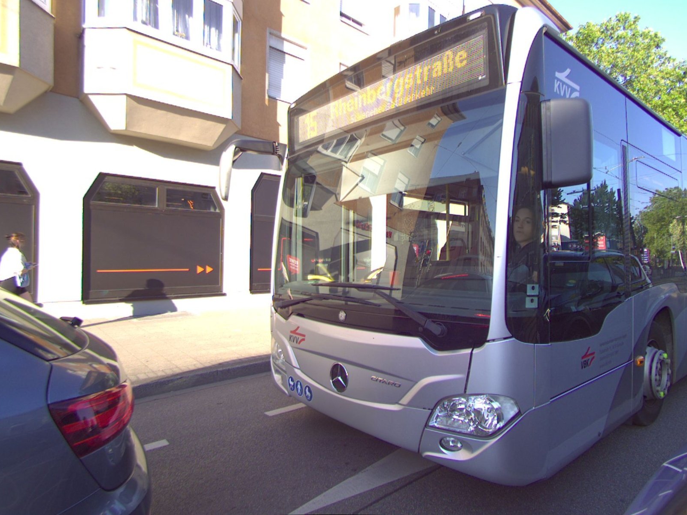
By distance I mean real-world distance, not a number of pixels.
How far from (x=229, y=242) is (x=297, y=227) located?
5972 mm

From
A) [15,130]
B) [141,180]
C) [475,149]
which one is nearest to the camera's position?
[475,149]

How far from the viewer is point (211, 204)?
10.3 metres

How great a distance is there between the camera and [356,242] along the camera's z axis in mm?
4812

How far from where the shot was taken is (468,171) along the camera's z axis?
8.74 ft

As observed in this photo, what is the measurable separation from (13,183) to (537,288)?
8434 mm

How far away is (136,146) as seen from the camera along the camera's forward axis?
857cm

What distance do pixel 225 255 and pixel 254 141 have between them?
601cm

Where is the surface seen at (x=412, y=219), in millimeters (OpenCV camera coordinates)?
(600, -316, 3723)

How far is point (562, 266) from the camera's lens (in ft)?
8.12

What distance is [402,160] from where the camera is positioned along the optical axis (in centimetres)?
312

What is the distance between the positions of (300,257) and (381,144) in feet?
4.79

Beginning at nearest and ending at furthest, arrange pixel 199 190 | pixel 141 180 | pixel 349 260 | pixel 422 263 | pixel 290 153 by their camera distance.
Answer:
pixel 422 263
pixel 290 153
pixel 349 260
pixel 141 180
pixel 199 190

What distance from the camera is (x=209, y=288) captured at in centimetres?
982

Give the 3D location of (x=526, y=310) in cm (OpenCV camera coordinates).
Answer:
(210, 59, 494)

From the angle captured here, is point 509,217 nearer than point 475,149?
Yes

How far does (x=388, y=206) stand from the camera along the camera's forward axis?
16.8 feet

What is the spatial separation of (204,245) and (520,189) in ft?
27.8

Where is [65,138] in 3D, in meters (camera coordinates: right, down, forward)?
(-5.13, -2.11, 7.73)

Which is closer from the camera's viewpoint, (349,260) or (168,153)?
(349,260)

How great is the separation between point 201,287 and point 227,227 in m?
1.46

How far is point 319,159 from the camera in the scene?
3719 mm

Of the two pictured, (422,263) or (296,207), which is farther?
(296,207)
